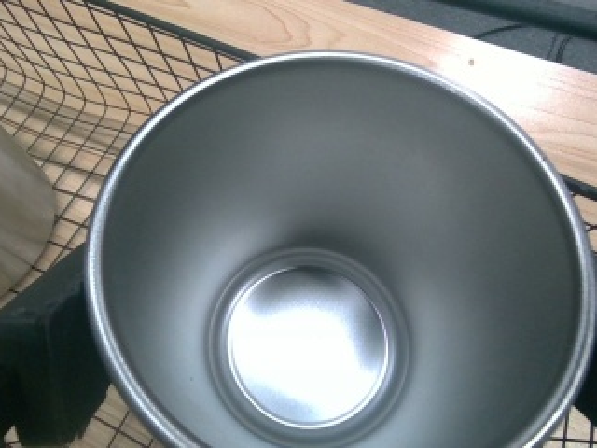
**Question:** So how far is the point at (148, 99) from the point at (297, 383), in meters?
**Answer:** 0.174

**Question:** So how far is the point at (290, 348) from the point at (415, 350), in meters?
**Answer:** 0.034

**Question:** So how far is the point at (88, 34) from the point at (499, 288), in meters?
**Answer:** 0.264

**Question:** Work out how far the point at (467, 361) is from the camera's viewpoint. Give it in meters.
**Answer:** 0.087

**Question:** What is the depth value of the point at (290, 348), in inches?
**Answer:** 4.5

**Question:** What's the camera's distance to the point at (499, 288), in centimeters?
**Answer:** 8.4

